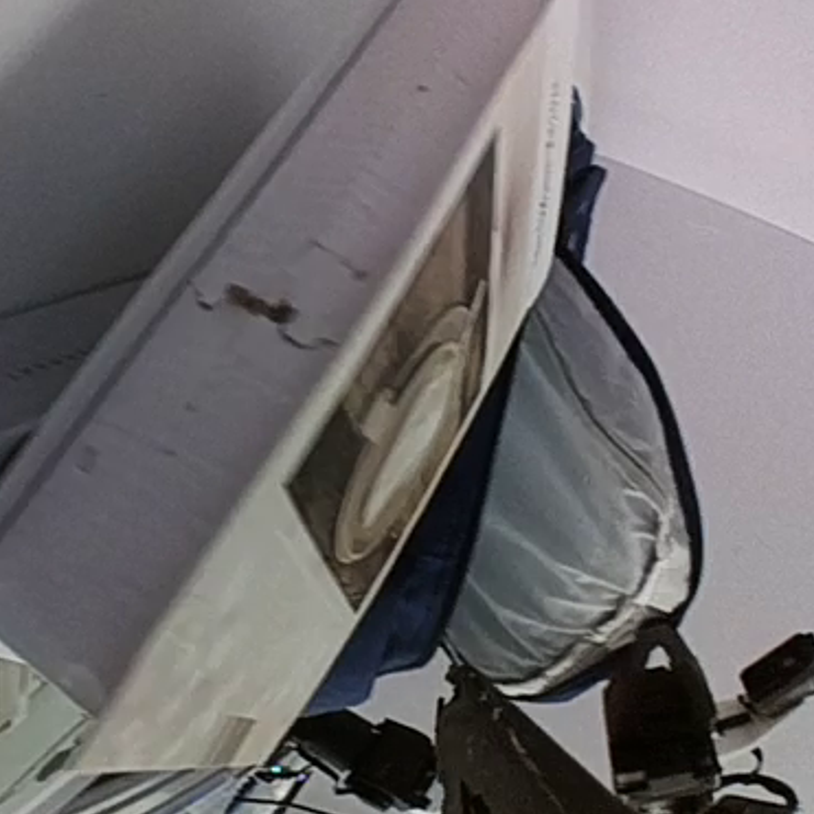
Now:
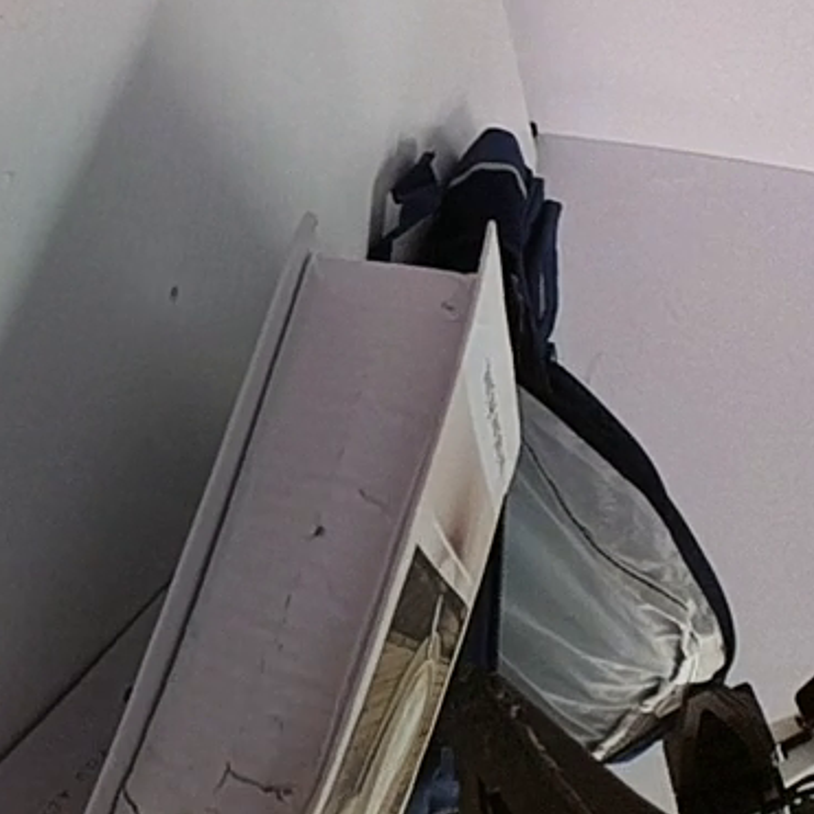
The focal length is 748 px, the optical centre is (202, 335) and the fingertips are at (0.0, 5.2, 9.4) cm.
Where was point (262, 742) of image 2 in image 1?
[351, 223]
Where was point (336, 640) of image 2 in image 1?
[427, 161]
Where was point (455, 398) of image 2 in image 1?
[535, 40]
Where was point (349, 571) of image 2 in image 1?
[443, 120]
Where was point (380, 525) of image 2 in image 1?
[468, 98]
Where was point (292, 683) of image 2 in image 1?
[385, 183]
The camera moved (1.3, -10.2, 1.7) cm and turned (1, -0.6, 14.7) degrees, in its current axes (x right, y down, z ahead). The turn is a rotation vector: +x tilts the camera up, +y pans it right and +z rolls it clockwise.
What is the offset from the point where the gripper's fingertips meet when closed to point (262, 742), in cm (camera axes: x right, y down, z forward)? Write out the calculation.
Match in image 1: (351, 223)
Lens distortion: too large to triangulate
Depth by eye: about 12.6 cm
Right of the camera: about 1.1 cm
Down from the camera: about 7.6 cm
From the fingertips = (right, down, depth) - fingertips = (1.1, 7.6, 12.6) - (0.0, 5.2, 9.4) = (1.1, 2.4, 3.2) cm
Between the fingers? no
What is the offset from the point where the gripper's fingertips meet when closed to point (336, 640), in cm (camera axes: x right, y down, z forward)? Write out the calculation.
Match in image 1: (427, 161)
Lens distortion: noticeable, but triangulation still works here
Without the rotation = (427, 161) rotated by (-1, 0.6, -14.7) degrees = (385, 122)
Shift in y = 122 - 640 = -518 px
Pixels from centre = 122 - 335 = -213 px
Depth = (focal length * move down - pixels from centre * move ahead) / shift = (748 * (-10.2) - (-213) * 1.7) / (-518) = (-7629.6 - (-362.1)) / (-518) = -7267.5 / (-518) = 14.0 cm
Right of the camera: about 2.7 cm
Down from the camera: about 6.1 cm
From the fingertips = (right, down, depth) - fingertips = (2.7, 6.1, 14.0) - (0.0, 5.2, 9.4) = (2.7, 0.9, 4.6) cm
Between the fingers? no
